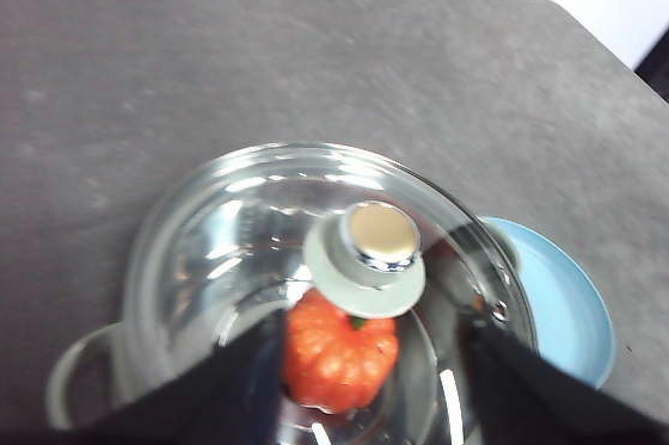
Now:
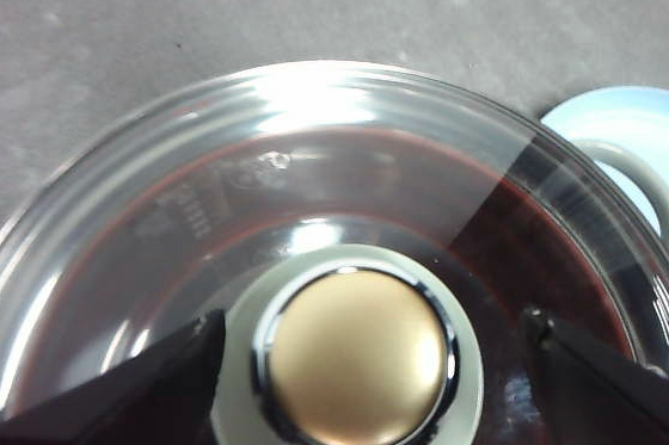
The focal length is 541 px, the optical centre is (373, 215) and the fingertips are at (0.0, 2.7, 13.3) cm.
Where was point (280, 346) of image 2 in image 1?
[353, 224]
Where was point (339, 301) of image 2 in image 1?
[375, 214]
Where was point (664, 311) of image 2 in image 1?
[505, 283]
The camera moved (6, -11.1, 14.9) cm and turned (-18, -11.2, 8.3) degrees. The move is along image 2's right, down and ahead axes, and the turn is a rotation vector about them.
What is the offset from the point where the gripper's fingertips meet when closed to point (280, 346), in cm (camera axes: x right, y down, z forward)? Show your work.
In image 1: (353, 224)
Lens distortion: small
With the camera's turn undone = (353, 224) rotated by (18, 11.2, -8.3) degrees = (450, 43)
Parallax in y = 43 − 346 = -303 px
Pixels from centre = 43 − 215 = -172 px
Depth = (focal length × move down − pixels from centre × move ahead) / parallax = (541 × (-11.1) − (-172) × 14.9) / (-303) = (-6005.1 − (-2562.8)) / (-303) = -3442.3 / (-303) = 11.4 cm
Right of the camera = (x − centre x) × depth / focal length = (280 − 373) × 11.4 / 541 = -2.0 cm
Down from the camera = (y − centre y) × depth / focal length = (346 − 215) × 11.4 / 541 = 2.8 cm
From the fingertips = (right, down, depth) − fingertips = (-2.0, 2.8, 11.4) − (0.0, 2.7, 13.3) = (-2.0, 0.1, -1.9) cm
Would the fingertips close on that exact spot? yes
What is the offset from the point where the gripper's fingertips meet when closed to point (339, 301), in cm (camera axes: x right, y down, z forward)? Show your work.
In image 1: (375, 214)
Lens distortion: small
With the camera's turn undone = (375, 214) rotated by (18, 11.2, -8.3) degrees = (472, 28)
Parallax in y = 28 − 301 = -273 px
Pixels from centre = 28 − 215 = -187 px
Depth = (focal length × move down − pixels from centre × move ahead) / parallax = (541 × (-11.1) − (-187) × 14.9) / (-273) = (-6005.1 − (-2786.3)) / (-273) = -3218.8 / (-273) = 11.8 cm
Right of the camera = (x − centre x) × depth / focal length = (339 − 373) × 11.8 / 541 = -0.7 cm
Down from the camera = (y − centre y) × depth / focal length = (301 − 215) × 11.8 / 541 = 1.9 cm
From the fingertips = (right, down, depth) − fingertips = (-0.7, 1.9, 11.8) − (0.0, 2.7, 13.3) = (-0.7, -0.8, -1.5) cm
Would the fingertips close on that exact spot? maybe
